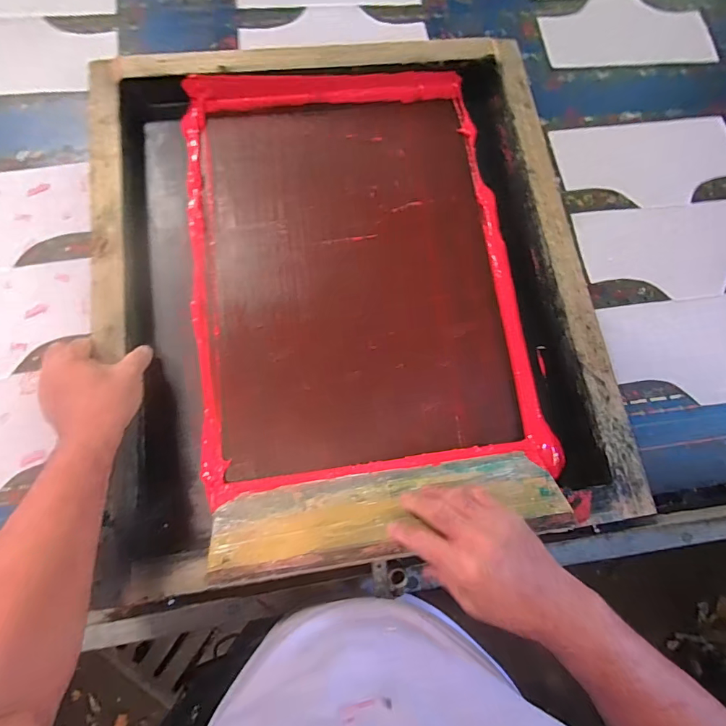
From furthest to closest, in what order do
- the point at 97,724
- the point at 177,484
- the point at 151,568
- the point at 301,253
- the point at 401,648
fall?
the point at 97,724 > the point at 301,253 > the point at 177,484 > the point at 151,568 > the point at 401,648

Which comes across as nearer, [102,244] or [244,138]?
[102,244]

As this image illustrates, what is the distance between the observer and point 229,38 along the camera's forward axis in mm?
695

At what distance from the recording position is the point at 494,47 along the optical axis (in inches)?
25.69

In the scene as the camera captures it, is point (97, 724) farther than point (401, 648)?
Yes

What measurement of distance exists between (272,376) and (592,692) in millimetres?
448

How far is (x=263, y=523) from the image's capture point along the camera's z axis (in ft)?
1.499

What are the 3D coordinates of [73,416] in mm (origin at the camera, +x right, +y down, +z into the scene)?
(-287, 53, 413)

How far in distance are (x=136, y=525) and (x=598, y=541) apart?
0.567 metres

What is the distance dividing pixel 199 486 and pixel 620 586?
160.5cm

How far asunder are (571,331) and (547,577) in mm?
317

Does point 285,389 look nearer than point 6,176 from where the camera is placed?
Yes

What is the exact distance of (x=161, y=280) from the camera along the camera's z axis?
56.9cm

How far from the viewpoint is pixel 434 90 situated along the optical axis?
26.21 inches

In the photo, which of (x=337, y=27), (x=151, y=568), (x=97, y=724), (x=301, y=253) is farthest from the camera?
(x=97, y=724)

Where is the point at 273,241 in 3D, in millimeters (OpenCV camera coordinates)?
(-128, -175, 598)

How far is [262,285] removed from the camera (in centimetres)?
57.9

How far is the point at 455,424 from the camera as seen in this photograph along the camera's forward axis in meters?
0.538

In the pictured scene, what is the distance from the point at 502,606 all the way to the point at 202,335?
1.499ft

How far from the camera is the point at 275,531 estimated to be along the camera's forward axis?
0.448 meters

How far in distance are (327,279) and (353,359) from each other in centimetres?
12.2

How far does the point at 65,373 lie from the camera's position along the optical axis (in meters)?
0.432

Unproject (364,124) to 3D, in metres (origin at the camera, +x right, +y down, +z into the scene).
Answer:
(0.003, -0.379, 0.661)
